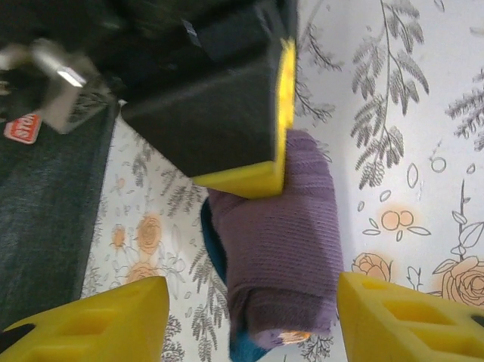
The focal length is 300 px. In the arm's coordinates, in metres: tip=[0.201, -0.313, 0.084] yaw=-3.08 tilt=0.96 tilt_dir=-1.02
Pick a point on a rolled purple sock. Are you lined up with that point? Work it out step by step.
Rolled purple sock: at (284, 241)
Spot straight below the gripper: (268, 288)
Gap right in the image ~ 0.004 m
Gap up in the image ~ 0.017 m
Image right, in the arm's axes = (cos(yaw), sin(yaw)) = (cos(-3.08), sin(-3.08)) = (-0.998, -0.062)
Image up, in the arm's axes = (-sin(yaw), cos(yaw)) = (0.062, -0.998)
Move = gap right * image right + gap up * image up = 0.004 * (-0.998, -0.062) + 0.017 * (0.062, -0.998) = (-0.003, -0.017) m
New position = tip + move = (0.201, -0.313) + (-0.003, -0.017) = (0.198, -0.330) m
Distance to move = sqrt((-0.003)**2 + (-0.017)**2) = 0.017 m
Lined up (within 0.02 m)? 0.017 < 0.02, so yes
